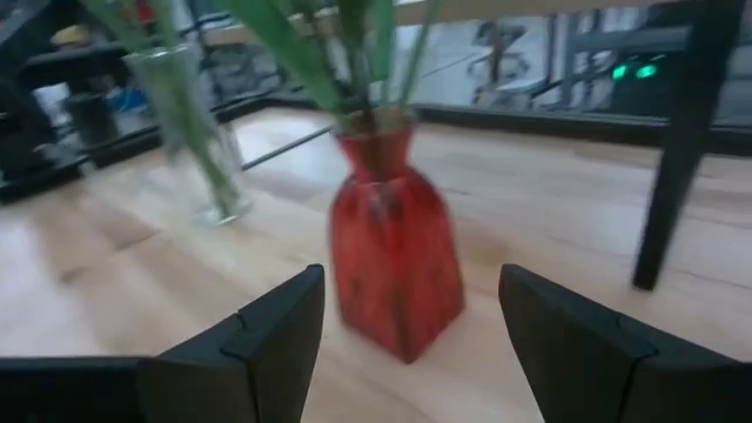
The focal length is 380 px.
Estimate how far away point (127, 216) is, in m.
0.381
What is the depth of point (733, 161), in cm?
29.8
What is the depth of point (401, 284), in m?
0.166
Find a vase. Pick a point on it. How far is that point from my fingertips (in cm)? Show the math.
Where the fingertips would meet: at (414, 278), depth ≈ 10.9 cm
Vase: at (401, 295), depth ≈ 16.8 cm
Forward = object depth - fingertip depth = 16.8 - 10.9 = 5.9 cm
Right of the fingertips ≈ 0.0 cm
Down from the fingertips ≈ 1.8 cm
Straight-line distance = √(forward² + right² + down²) = √(5.9² + 0.0² + 1.8²) = 6.2 cm
